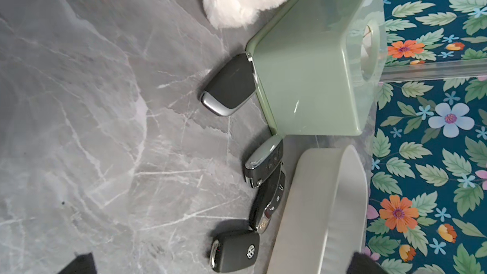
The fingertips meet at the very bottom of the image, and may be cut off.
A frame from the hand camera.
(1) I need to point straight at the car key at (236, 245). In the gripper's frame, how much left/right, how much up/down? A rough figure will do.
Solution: 1 centimetre right; 13 centimetres down
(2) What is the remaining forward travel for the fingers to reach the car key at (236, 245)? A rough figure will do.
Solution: 11 centimetres
